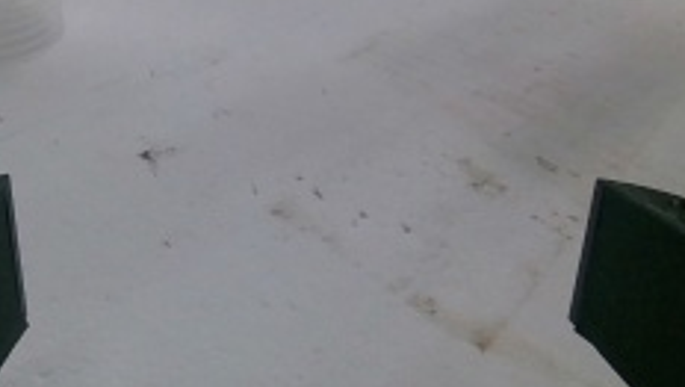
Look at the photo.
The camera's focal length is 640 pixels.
- Work out how far pixel 441,78 is from the camera's viewpoint.
- Roughly 298mm
- Work out how far pixel 261,279 is from the camera's viewpoint.
- Roughly 180mm
- Work out how far pixel 190,48 is from the camera's viewpoint.
- Roughly 281mm
- Work out how far pixel 645,93 is from the camera's viewpoint.
- Roughly 322mm
- Work out how far pixel 28,155 is from the camera's viewpoint.
- Roughly 202mm
